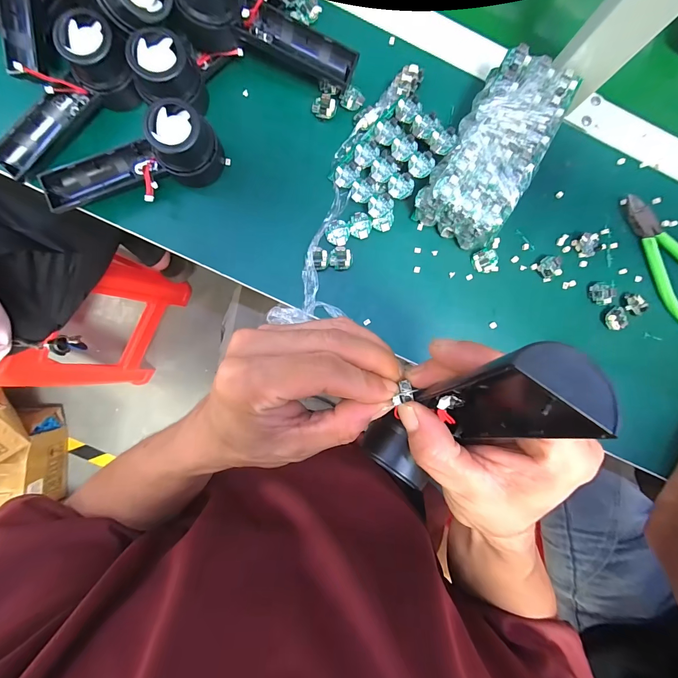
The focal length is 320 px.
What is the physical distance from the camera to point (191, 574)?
7.73 inches

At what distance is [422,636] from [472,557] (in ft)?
0.294

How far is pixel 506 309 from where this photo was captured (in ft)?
1.096

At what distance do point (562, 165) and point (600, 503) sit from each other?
473 mm

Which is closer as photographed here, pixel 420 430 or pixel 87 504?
pixel 420 430

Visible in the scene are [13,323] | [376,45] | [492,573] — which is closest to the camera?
[492,573]

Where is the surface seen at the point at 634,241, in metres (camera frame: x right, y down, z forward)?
(0.308, -0.102, 0.331)

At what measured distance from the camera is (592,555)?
1.578 feet

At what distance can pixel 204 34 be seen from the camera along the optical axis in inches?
11.77

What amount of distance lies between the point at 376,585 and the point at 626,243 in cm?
40.1

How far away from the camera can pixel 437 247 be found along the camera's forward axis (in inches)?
13.03

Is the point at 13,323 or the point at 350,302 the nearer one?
the point at 350,302

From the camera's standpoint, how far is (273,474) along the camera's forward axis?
325 mm

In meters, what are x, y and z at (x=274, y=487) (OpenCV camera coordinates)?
(-0.062, 0.142, 0.307)

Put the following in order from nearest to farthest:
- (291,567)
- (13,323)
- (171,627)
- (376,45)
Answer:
(171,627), (291,567), (376,45), (13,323)

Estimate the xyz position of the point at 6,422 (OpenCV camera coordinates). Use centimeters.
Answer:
(-78.7, 19.8, 76.4)

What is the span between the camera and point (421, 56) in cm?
32.5

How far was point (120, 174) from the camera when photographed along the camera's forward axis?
30.9 centimetres

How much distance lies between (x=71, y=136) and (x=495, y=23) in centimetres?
83.0

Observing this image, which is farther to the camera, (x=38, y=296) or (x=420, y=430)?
(x=38, y=296)

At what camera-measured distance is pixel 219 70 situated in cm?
31.1

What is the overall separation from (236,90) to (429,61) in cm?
19.8

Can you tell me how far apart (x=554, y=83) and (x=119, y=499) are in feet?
1.686
